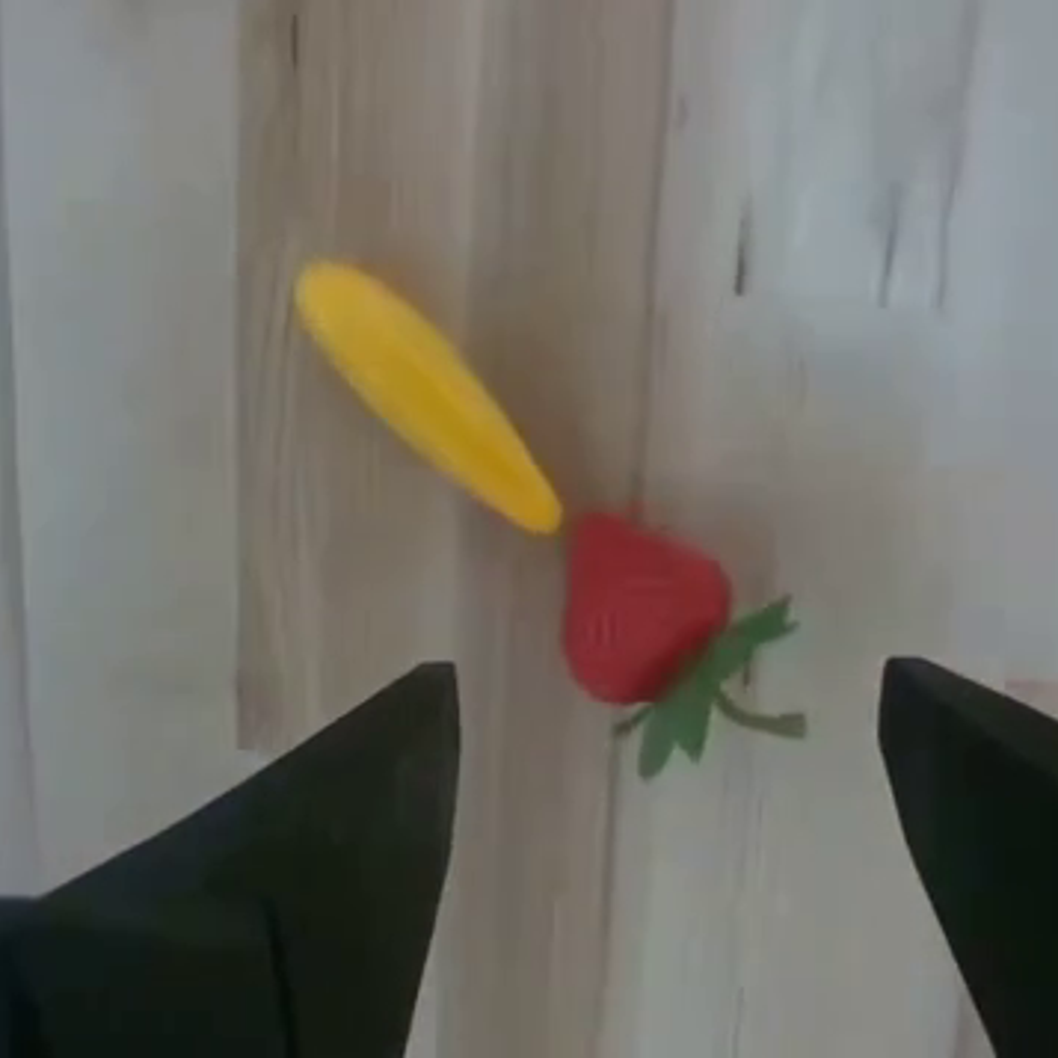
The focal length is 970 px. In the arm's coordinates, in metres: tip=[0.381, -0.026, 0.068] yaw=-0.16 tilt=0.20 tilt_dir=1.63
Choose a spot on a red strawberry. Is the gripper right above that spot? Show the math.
Red strawberry: at (647, 611)
Spot straight below the gripper: (655, 584)
Gap right in the picture ≈ -0.001 m
Gap up in the picture ≈ -0.004 m
Picture right, in the arm's axes = (cos(yaw), sin(yaw)) = (cos(-0.16), sin(-0.16)) = (0.987, -0.159)
Picture up, in the arm's axes = (-sin(yaw), cos(yaw)) = (0.159, 0.987)
Move = gap right * picture right + gap up * picture up = -0.001 * (0.987, -0.159) + (-0.004) * (0.159, 0.987) = (-0.002, -0.004) m
Goal = tip + move = (0.381, -0.026) + (-0.002, -0.004) = (0.379, -0.030) m
Length of the move = sqrt((-0.002)^2 + (-0.004)^2) = 0.004 m
Lined up (within 0.02 m)? 0.004 < 0.02, so yes
